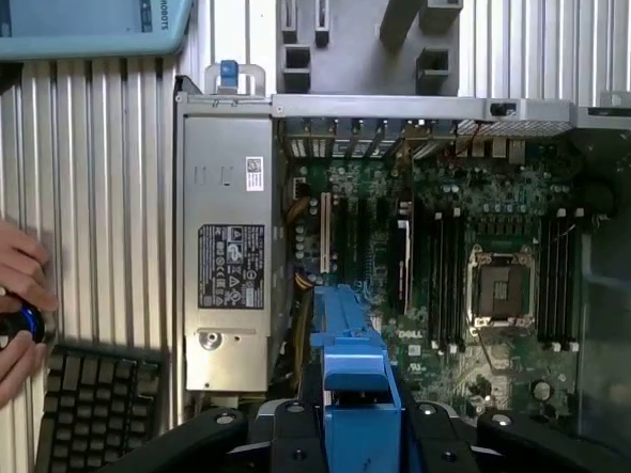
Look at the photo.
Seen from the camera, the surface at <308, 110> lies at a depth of 31.3 cm.
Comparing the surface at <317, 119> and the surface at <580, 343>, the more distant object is the surface at <580, 343>.
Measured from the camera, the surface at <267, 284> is 31.9 cm away.
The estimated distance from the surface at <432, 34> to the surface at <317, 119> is 24.4 cm.
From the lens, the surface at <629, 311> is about 39.3 cm away.
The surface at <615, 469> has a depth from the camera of 8.2 cm.
